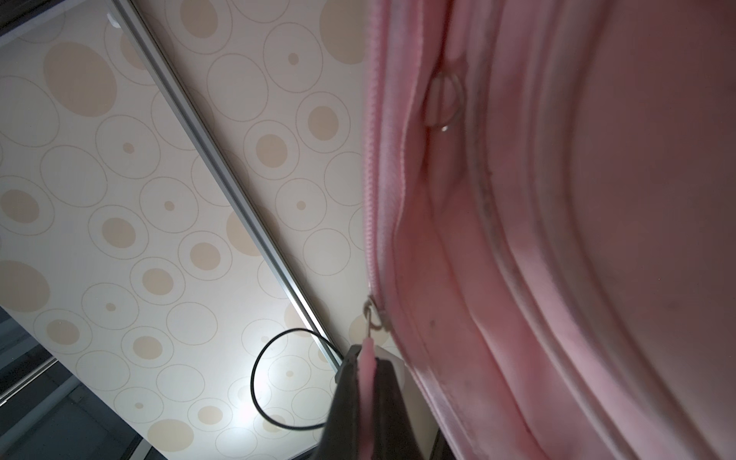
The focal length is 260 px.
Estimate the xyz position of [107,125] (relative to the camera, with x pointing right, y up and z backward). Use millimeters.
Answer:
(-455, 170, -453)

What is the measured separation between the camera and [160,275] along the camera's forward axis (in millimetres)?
536

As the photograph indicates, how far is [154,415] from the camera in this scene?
622 millimetres

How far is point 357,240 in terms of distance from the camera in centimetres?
57.1

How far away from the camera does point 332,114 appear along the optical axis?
0.492 meters

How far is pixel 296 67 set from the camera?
463mm

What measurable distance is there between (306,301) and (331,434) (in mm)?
535

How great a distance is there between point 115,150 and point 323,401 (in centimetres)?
68.4

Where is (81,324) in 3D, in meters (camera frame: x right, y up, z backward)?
(-0.599, -0.190, -0.542)

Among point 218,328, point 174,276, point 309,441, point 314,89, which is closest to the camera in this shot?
point 314,89

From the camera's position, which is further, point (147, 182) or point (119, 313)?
point (119, 313)

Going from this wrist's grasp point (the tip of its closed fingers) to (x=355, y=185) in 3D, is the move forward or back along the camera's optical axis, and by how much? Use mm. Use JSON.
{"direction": "forward", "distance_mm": 441}

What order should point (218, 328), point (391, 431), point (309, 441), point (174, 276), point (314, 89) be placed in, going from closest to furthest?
point (391, 431) < point (314, 89) < point (174, 276) < point (218, 328) < point (309, 441)

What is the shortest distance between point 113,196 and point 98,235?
0.083 meters

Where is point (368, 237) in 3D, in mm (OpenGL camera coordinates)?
(1, -2, -76)

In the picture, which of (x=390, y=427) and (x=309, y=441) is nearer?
(x=390, y=427)

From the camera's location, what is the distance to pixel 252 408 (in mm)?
653

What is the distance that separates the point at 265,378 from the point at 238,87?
0.604 metres

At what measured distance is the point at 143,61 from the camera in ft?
1.345

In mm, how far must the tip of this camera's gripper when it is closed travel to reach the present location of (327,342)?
550

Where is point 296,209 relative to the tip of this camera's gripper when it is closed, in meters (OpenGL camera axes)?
(-0.145, 0.088, -0.439)

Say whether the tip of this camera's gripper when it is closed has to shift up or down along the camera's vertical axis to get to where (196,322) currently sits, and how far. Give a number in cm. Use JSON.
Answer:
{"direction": "down", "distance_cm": 14.6}

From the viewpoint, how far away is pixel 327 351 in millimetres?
607

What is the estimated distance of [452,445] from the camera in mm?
88

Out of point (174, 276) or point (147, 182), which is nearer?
point (147, 182)

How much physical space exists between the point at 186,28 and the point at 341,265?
1.588 feet

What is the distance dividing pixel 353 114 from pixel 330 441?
504 millimetres
